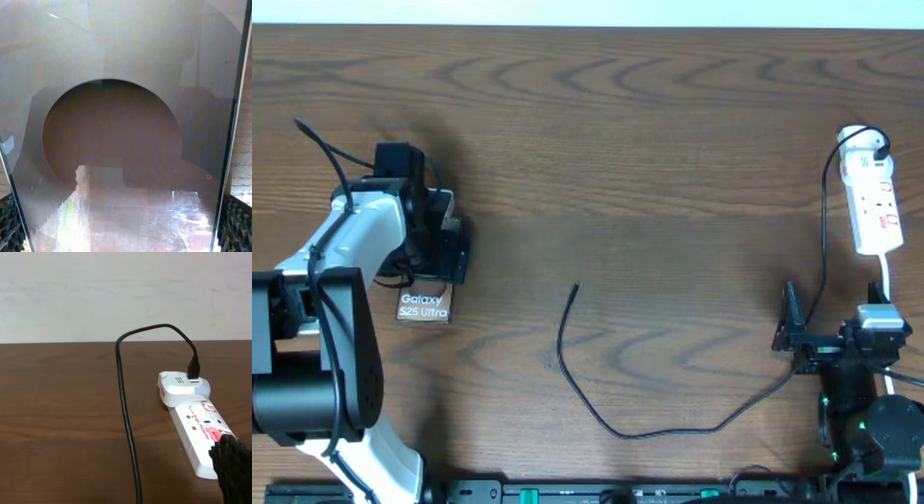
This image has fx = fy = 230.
**Question:** The gripper tips — how far from the socket seen at [199, 430]?
**Answer:** About 24.5cm

